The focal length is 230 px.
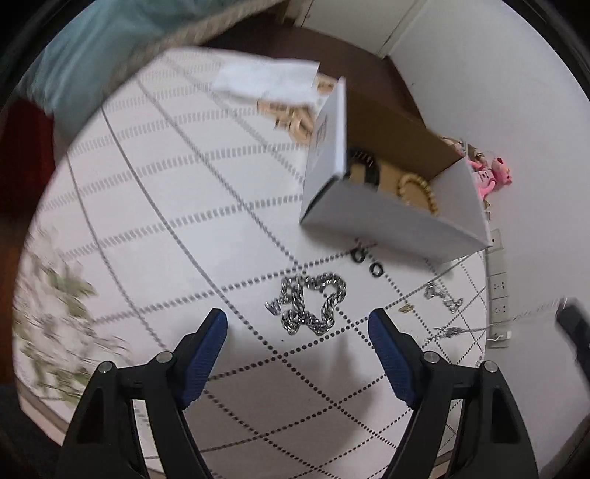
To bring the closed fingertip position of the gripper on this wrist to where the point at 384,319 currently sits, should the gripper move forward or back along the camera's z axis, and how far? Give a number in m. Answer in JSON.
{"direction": "back", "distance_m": 0.030}

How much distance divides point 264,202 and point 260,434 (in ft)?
0.603

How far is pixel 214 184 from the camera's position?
0.559 feet

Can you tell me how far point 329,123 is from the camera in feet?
0.502

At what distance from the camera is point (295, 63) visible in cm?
23.5

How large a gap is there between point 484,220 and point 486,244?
30 mm

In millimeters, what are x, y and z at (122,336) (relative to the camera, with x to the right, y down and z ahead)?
(-122, 60, 116)

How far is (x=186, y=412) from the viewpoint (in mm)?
115

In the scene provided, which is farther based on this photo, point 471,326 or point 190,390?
point 471,326

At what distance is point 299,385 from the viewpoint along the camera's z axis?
0.145 meters

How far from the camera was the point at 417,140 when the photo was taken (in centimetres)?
20.3

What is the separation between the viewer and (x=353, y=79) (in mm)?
1130

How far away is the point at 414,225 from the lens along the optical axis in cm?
15.5

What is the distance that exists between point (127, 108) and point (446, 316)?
1.425 feet

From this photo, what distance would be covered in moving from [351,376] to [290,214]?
14.1cm

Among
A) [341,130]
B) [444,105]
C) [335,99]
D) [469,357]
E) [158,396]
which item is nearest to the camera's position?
[158,396]

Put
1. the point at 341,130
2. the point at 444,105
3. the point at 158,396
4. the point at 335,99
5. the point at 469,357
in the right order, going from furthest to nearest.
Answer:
the point at 444,105 > the point at 469,357 > the point at 335,99 > the point at 341,130 > the point at 158,396

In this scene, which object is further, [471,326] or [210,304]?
[471,326]

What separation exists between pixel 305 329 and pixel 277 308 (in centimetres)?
2.6

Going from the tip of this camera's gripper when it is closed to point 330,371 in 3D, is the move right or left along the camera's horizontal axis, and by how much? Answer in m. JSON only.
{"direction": "right", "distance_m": 0.026}

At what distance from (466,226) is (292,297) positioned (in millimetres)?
200

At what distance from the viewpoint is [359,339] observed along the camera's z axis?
170 millimetres

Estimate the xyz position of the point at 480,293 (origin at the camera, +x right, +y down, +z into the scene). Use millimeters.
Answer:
(266, 63, 243)

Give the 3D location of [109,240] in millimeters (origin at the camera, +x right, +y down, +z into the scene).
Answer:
(-143, -8, 130)

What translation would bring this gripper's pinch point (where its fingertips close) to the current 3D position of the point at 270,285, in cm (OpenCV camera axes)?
(-1.9, -1.0, 3.1)

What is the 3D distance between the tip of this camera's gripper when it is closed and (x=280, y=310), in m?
0.031

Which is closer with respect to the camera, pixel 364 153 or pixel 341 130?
pixel 341 130
